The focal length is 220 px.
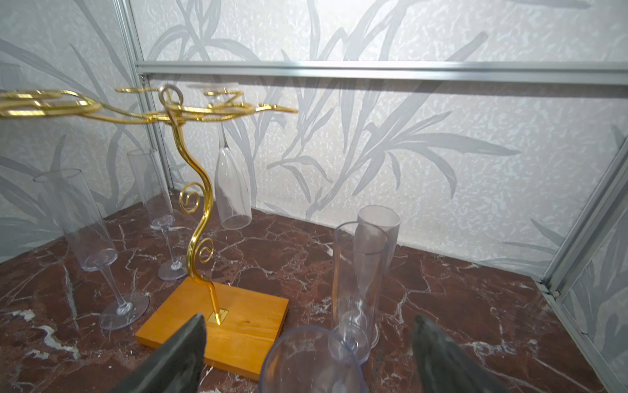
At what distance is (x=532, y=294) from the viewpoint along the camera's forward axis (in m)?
0.452

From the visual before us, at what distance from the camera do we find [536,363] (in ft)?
1.110

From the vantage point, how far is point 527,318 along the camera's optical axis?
1.328 ft

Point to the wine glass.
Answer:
[232, 190]

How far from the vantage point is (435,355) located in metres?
0.075

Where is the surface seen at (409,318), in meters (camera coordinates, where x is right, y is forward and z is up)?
(0.187, 0.397, -0.203)

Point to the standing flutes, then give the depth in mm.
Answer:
[360,272], 184 mm

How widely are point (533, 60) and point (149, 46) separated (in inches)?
38.29

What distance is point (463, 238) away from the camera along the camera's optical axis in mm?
562

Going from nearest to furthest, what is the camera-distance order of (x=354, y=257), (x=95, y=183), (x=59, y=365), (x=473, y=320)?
(x=354, y=257) → (x=59, y=365) → (x=473, y=320) → (x=95, y=183)

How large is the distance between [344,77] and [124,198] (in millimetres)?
810

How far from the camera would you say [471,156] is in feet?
1.618

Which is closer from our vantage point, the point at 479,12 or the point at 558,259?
the point at 479,12

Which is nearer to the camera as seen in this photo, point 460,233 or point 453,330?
point 453,330

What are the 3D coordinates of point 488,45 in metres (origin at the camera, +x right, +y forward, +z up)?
(0.346, 0.417, 0.271)

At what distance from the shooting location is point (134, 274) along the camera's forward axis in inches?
18.69

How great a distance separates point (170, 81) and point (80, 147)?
1.024ft

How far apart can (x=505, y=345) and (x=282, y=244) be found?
455 millimetres

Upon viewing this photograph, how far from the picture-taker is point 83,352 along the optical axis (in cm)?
33.5
